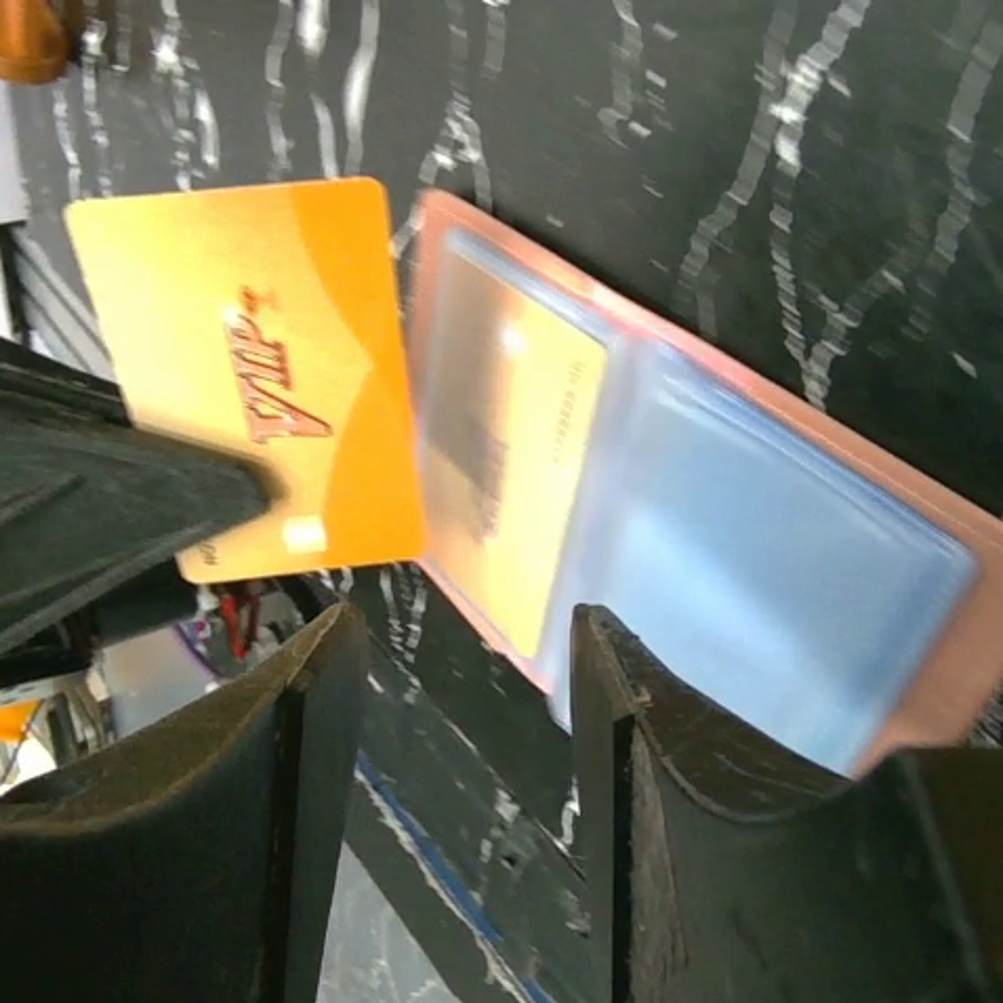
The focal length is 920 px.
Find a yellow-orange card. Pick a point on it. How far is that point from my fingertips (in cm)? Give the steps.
Where the fingertips would meet: at (460, 622), depth ≈ 14.9 cm
Yellow-orange card: at (236, 274), depth ≈ 16.0 cm
Forward = object depth − fingertip depth = 16.0 − 14.9 = 1.1 cm
Right of the fingertips ≈ -4.0 cm
Down from the fingertips ≈ -6.0 cm
Distance = √(forward² + right² + down²) = √(1.1² + (-4.0)² + (-6.0)²) = 7.3 cm
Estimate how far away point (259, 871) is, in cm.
8.5
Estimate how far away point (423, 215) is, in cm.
22.0
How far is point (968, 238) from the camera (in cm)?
12.8
